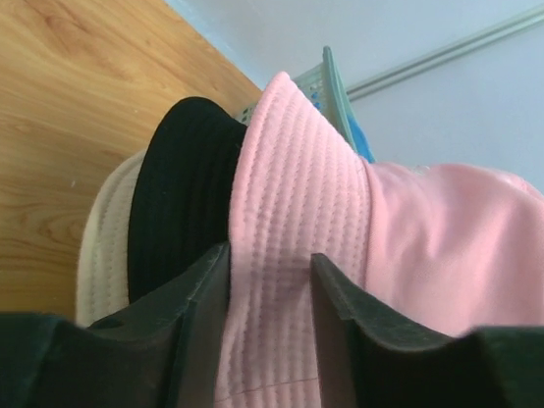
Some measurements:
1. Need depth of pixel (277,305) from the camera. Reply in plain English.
I'd estimate 14.3 centimetres.
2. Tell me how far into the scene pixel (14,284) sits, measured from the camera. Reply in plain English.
21.6 centimetres.
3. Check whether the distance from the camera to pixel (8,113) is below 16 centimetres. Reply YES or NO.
NO
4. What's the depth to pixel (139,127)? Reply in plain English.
37.6 centimetres from the camera.
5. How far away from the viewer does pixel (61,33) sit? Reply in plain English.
I'd say 31.6 centimetres.
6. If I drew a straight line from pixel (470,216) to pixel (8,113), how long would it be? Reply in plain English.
Best guess: 27.9 centimetres.
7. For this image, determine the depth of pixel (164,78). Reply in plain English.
About 45.1 centimetres from the camera.
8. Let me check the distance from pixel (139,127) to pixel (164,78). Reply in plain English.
About 10.4 centimetres apart.
